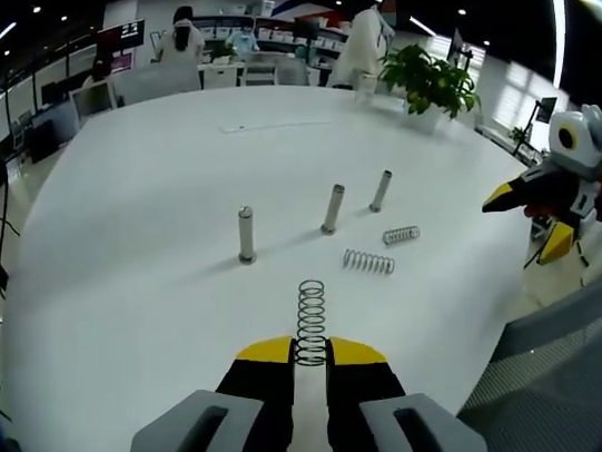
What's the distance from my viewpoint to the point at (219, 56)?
267.9 cm

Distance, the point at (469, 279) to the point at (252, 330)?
25.4 cm

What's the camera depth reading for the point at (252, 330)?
16.9 cm

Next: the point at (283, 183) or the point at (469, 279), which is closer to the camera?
the point at (469, 279)

